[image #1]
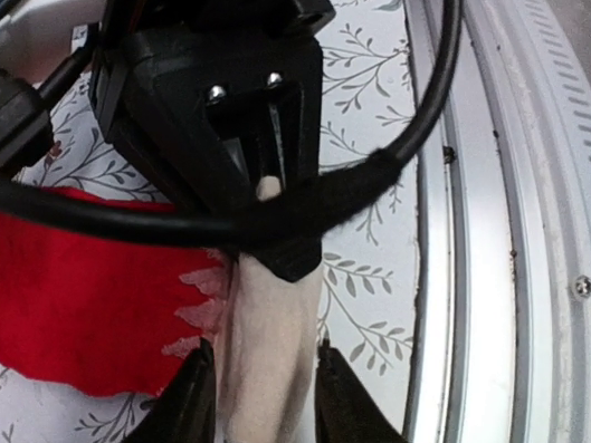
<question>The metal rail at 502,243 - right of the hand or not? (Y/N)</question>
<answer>Y</answer>
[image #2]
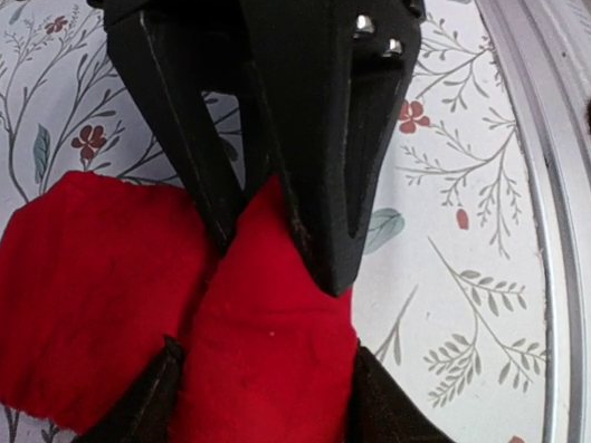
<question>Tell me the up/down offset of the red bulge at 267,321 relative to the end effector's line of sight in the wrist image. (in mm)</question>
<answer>Up by 26 millimeters</answer>
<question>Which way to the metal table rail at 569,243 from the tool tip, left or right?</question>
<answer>Right</answer>
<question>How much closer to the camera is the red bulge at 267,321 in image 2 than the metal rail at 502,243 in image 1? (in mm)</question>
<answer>63 millimeters</answer>
